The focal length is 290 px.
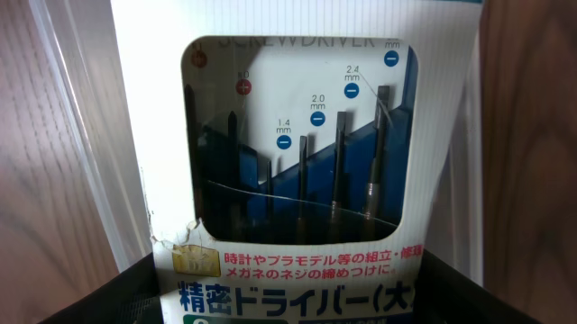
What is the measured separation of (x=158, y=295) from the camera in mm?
76

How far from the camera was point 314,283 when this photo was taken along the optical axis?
2.97 inches

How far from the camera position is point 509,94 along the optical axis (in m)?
0.234

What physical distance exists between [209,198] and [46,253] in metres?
0.268

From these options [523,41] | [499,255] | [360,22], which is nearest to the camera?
[360,22]

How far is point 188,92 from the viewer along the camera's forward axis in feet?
0.215

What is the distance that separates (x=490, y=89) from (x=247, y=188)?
0.795ft

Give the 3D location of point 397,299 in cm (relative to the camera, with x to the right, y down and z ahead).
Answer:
(3.0, 3.7, 7.7)

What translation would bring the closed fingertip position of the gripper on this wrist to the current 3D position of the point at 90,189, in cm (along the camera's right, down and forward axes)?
(-16.1, -1.1, 14.5)

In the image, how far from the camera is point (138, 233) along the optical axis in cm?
25.0

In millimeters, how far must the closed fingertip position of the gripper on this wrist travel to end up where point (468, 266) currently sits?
253

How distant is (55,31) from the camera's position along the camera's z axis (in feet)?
0.693

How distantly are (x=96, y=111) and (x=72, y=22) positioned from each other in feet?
0.210

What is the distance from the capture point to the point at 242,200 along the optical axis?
7.6 cm

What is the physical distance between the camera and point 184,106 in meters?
0.063

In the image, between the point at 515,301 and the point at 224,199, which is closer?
the point at 224,199

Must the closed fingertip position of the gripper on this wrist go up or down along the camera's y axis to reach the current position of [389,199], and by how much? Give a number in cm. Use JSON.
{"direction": "up", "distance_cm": 2.5}

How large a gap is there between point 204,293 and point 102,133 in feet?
0.671

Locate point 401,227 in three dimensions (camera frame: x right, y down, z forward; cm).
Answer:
(2.9, 1.7, 7.2)

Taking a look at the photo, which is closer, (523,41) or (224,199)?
(224,199)

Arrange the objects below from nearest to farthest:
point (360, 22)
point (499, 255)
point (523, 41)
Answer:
point (360, 22)
point (523, 41)
point (499, 255)

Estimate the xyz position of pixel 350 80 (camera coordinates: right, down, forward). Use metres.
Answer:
(0.016, -0.020, 0.073)

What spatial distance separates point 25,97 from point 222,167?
9.39 inches

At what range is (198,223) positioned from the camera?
7.1cm

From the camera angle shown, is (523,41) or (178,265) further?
(523,41)

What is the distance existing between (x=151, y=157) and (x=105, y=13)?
0.205 meters

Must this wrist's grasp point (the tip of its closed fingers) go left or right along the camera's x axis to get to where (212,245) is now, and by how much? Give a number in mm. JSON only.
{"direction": "left", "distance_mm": 18}
